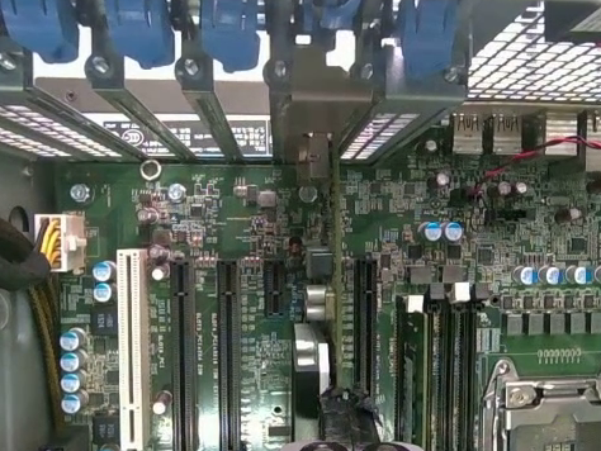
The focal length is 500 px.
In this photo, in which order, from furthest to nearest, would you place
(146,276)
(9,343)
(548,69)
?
1. (146,276)
2. (9,343)
3. (548,69)

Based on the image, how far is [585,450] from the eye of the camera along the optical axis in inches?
8.95

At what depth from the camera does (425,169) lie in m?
0.230

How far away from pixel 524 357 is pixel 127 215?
194 millimetres

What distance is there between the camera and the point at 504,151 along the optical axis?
0.217 m

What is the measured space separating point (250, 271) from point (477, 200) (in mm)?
105

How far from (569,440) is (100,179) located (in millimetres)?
250

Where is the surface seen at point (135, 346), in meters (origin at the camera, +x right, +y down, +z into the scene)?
(-0.070, 0.051, 0.211)

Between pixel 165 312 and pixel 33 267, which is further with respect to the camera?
pixel 165 312

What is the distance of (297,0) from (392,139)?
7.1cm

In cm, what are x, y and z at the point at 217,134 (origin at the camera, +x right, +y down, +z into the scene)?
(-2.8, -3.0, 17.2)

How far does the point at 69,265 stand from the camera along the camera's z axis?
20.5 cm

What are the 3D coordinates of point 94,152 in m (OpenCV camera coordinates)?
(-0.080, -0.028, 0.200)

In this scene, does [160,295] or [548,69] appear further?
[160,295]

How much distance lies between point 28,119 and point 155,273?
3.43 inches

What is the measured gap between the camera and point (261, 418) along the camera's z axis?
224 millimetres

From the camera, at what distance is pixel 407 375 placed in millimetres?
220

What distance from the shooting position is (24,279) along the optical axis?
17.0 centimetres

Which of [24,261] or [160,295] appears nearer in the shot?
[24,261]

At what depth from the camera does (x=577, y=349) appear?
0.230 meters

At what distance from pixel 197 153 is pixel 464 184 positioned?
12.1 cm

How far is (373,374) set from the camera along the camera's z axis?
8.79 inches

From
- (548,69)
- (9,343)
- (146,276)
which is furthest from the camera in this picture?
(146,276)
